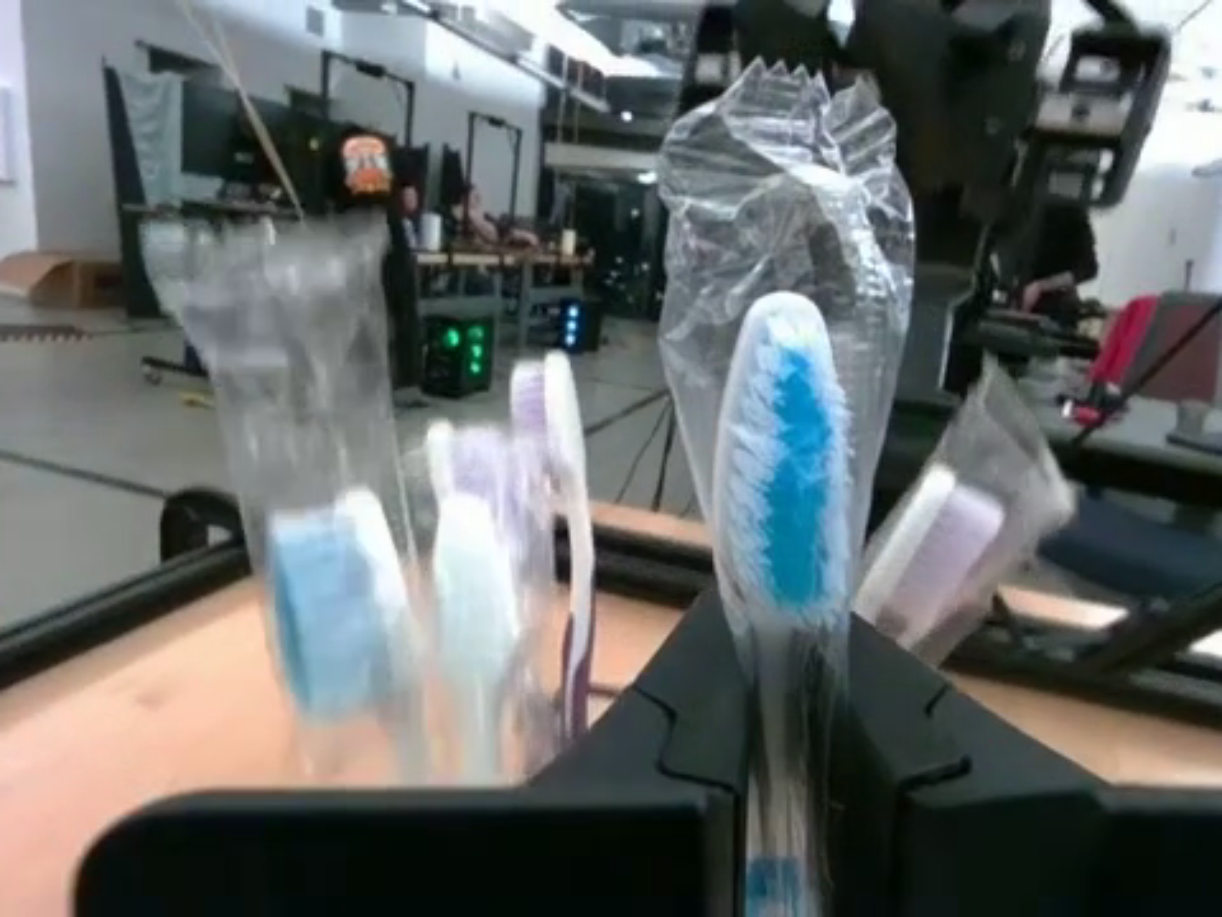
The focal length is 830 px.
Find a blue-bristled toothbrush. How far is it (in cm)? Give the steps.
Pixel: (782, 482)
Edge pixels: (726, 603), (846, 603)
Size in the image = 846 - 726 = 120 px
Physical size ≈ 1.3 cm
Depth = focal length * physical size / size in the image = 830 * 1.3 / 120 = 9.0 cm
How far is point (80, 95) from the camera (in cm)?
495.2
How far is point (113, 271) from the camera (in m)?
5.264
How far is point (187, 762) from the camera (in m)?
0.325
